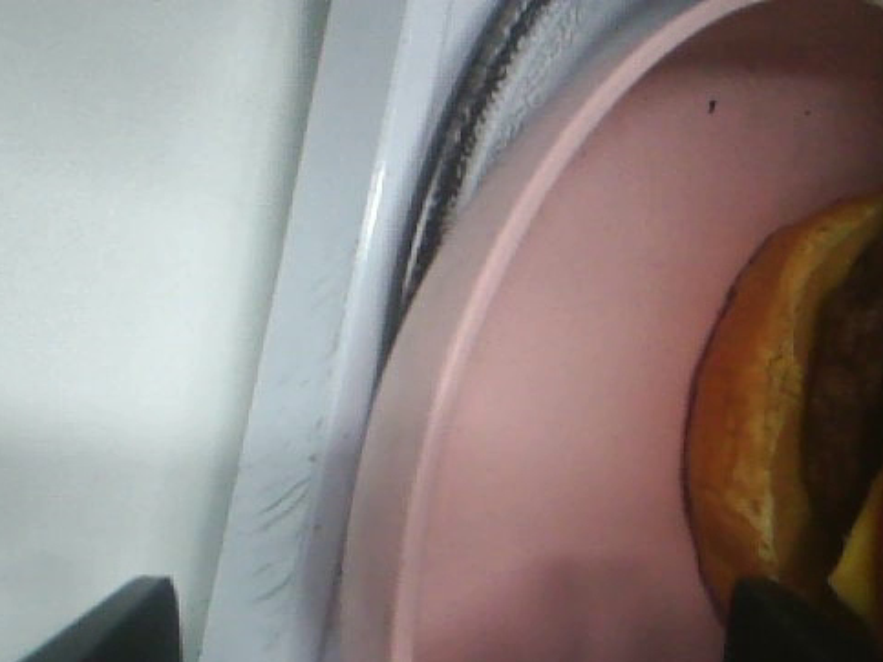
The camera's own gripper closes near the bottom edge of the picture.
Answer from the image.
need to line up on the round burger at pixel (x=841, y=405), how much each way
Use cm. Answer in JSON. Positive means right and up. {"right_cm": 7, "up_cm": 1}
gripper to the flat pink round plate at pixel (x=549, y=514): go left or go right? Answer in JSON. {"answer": "right"}
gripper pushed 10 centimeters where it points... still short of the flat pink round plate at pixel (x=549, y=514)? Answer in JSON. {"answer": false}
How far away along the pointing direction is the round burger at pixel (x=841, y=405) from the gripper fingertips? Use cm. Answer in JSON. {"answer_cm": 5}
